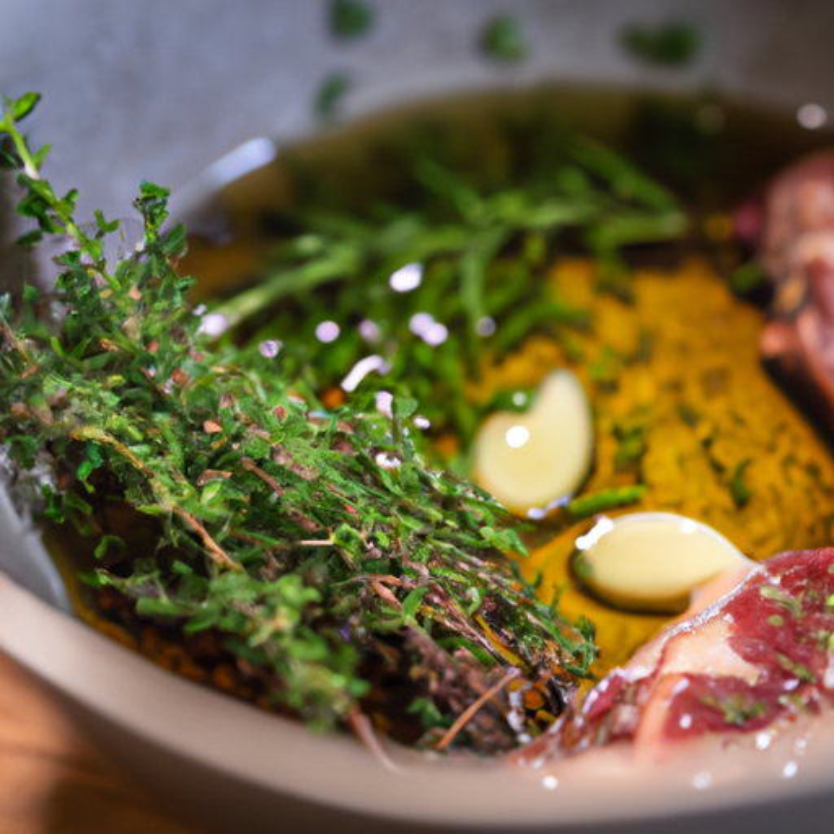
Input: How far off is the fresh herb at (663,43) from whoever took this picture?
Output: That's 28.6 cm.
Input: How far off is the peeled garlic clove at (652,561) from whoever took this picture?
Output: That's 18.4 cm.
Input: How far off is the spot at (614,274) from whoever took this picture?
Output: That's 24.1 cm.
